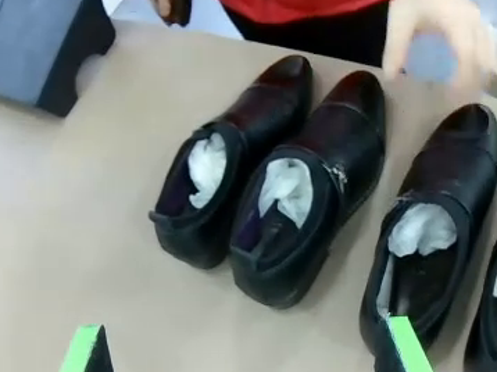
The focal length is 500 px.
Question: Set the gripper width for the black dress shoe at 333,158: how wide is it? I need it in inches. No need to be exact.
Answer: 4 inches

